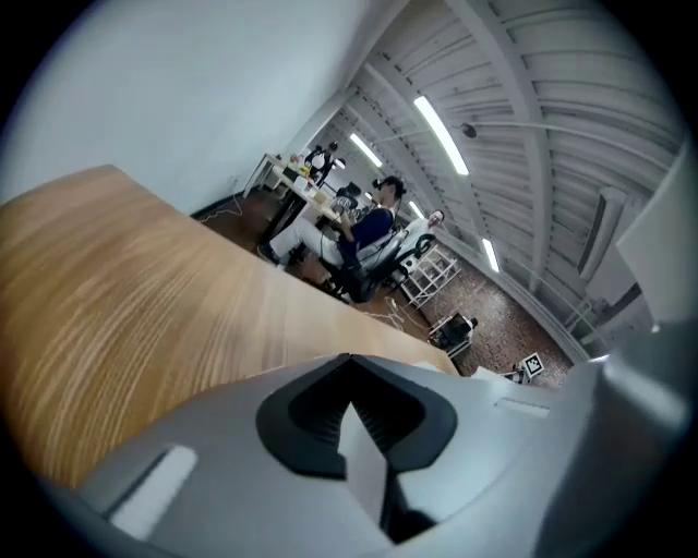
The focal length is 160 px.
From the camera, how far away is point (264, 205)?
249.7 cm

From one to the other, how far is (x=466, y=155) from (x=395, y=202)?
237.2 centimetres

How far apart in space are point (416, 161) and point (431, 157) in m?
0.769

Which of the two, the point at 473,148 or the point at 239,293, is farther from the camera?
the point at 473,148

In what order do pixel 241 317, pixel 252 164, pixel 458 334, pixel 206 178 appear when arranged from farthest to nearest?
pixel 458 334, pixel 252 164, pixel 206 178, pixel 241 317

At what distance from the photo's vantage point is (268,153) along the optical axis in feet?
6.582

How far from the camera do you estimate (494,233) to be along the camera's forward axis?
3.235 m

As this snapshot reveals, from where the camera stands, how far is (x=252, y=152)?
1.466 metres

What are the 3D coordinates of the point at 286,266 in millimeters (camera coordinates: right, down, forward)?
(-653, -109, 1728)

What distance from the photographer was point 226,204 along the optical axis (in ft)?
5.542

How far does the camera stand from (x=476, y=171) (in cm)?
223.1

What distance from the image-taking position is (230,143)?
3.111 ft

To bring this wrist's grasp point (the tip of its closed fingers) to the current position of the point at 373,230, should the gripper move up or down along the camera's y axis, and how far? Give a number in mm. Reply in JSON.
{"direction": "up", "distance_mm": 403}

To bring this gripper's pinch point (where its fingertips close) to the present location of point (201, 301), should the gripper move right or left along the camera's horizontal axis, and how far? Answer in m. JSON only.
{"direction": "left", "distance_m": 0.166}

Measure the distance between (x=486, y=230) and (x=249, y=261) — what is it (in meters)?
5.100

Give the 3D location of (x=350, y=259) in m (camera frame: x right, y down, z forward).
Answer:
(0.033, -0.130, 1.279)

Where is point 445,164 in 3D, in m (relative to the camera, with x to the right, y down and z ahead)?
(1.940, -2.210, 2.570)

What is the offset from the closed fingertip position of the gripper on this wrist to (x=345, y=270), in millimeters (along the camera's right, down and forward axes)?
(-18, -99, 1197)

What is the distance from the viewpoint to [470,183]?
2.659 metres

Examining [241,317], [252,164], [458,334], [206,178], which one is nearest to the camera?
[241,317]

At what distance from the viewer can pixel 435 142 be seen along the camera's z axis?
2.373 metres

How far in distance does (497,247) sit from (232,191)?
5.844 meters

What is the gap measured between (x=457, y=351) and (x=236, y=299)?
5.068 meters

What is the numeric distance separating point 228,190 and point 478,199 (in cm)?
452.7

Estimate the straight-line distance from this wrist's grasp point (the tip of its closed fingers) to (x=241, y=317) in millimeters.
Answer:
144

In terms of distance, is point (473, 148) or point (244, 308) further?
point (473, 148)
